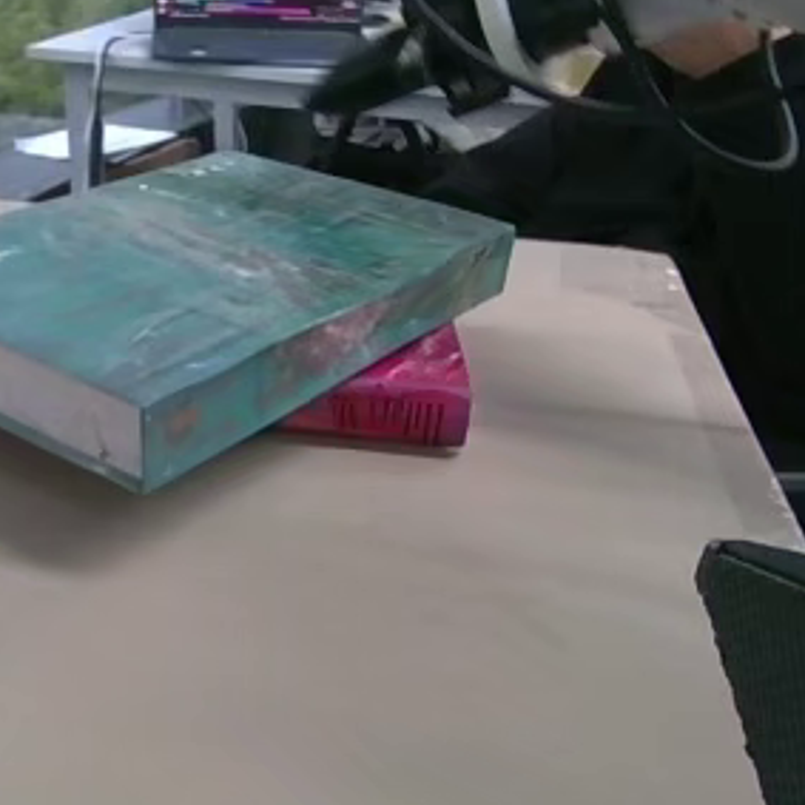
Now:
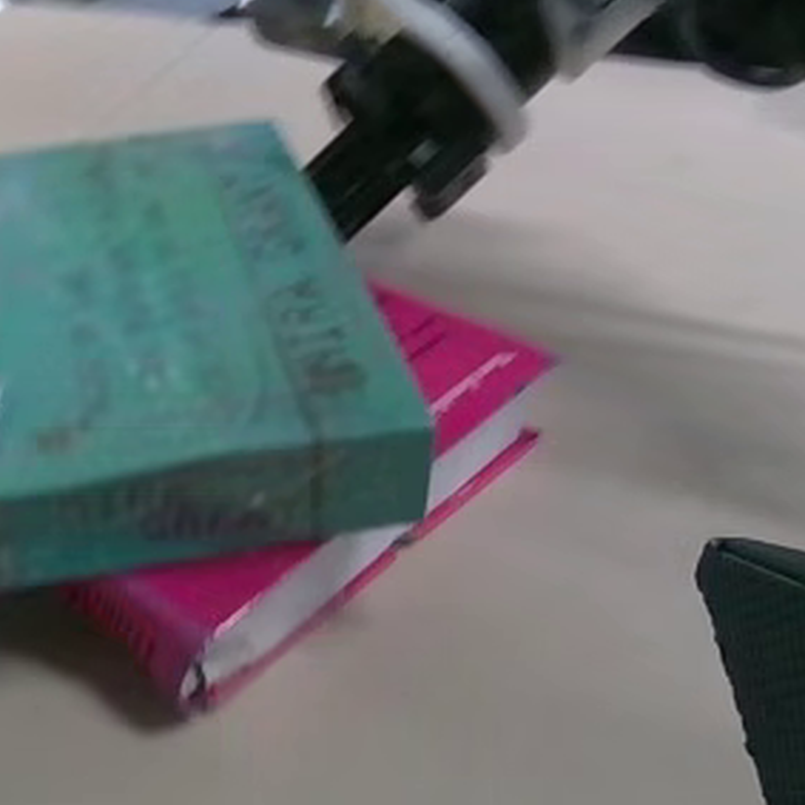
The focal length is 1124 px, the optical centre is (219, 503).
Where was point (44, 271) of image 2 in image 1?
moved
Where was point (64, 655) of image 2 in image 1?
out of view
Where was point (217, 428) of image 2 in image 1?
moved
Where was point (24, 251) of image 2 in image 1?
moved
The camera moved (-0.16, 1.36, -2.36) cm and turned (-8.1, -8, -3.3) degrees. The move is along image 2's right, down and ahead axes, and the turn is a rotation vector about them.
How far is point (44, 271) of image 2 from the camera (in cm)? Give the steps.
Same point in image 1: it moved, so can't triangulate
Estimated depth: about 30.3 cm
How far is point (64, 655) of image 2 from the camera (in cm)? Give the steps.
Same point in image 1: out of view, so can't triangulate
Estimated depth: about 26.6 cm
